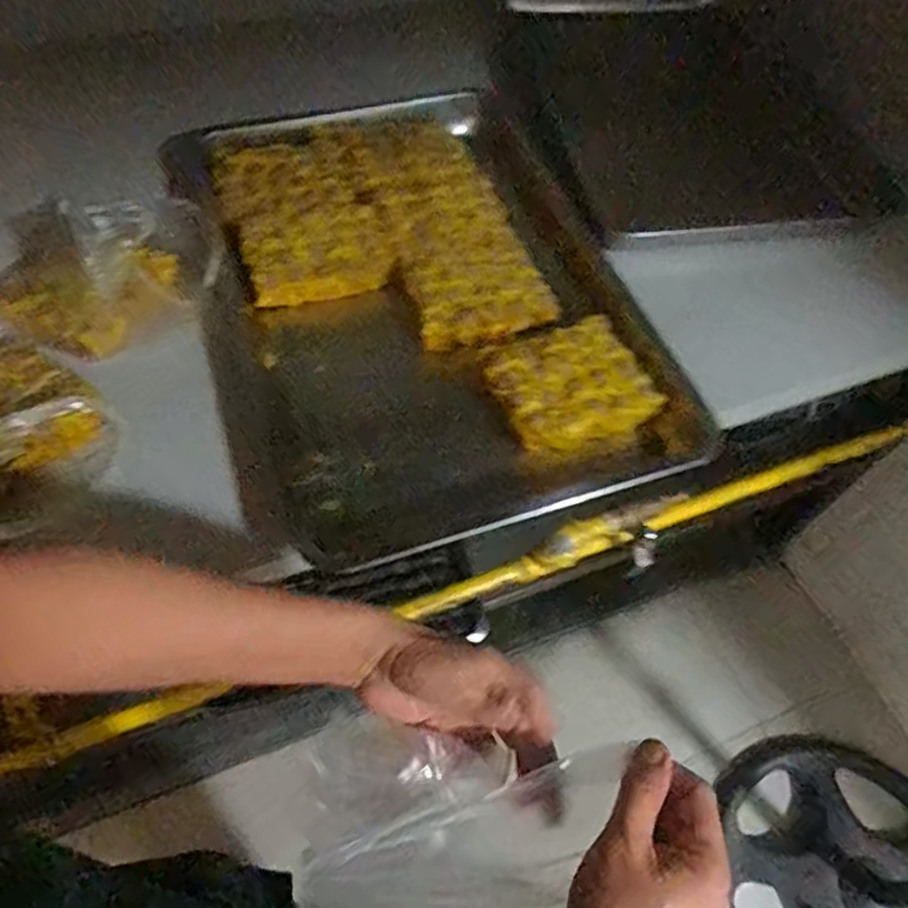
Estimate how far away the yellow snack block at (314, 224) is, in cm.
77.7
